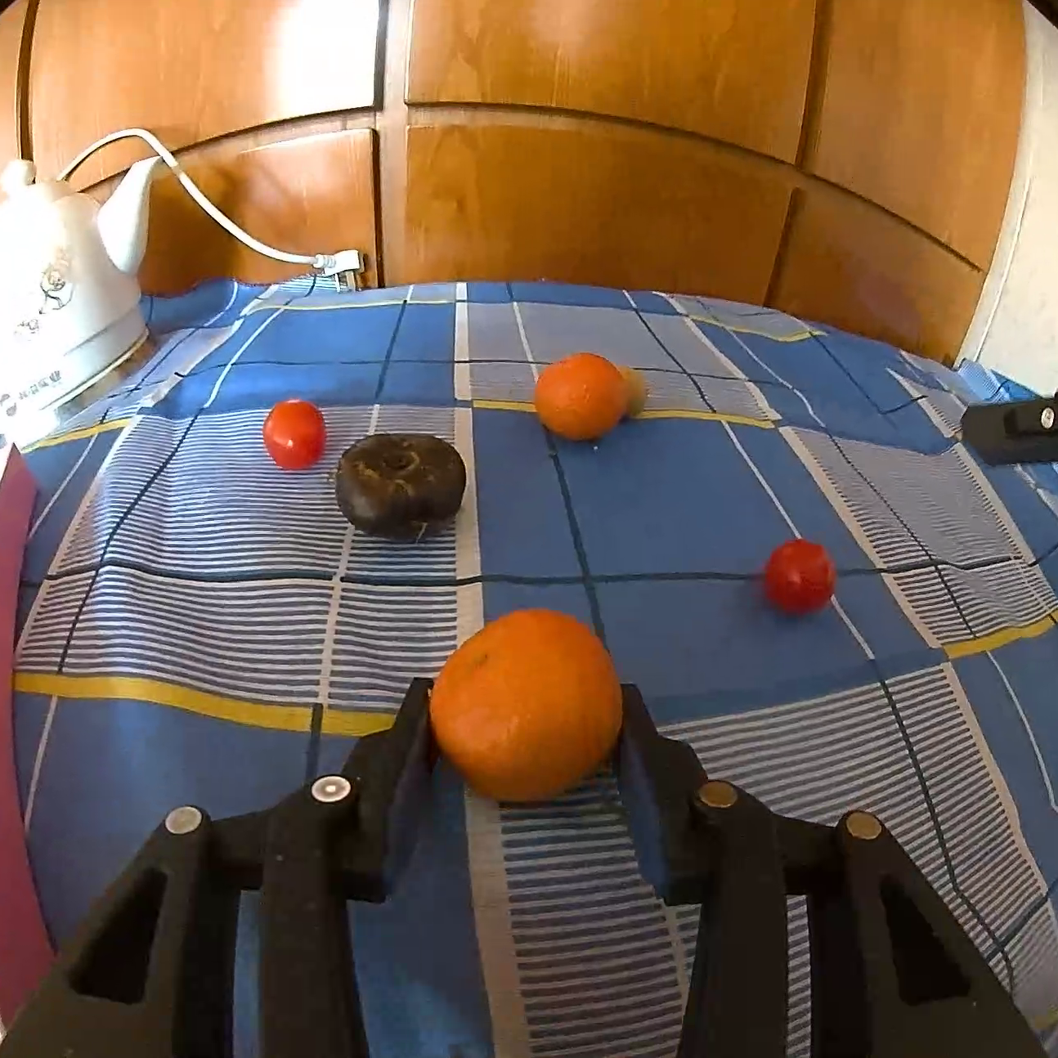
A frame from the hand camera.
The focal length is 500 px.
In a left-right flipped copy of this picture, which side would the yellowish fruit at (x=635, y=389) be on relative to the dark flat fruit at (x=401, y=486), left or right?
left
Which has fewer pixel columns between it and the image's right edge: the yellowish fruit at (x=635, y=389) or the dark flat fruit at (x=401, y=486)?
the yellowish fruit
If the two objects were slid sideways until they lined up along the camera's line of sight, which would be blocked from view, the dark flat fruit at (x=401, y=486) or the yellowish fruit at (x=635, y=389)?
the yellowish fruit
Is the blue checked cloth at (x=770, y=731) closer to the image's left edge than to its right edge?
no
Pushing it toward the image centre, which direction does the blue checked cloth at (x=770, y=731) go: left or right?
left
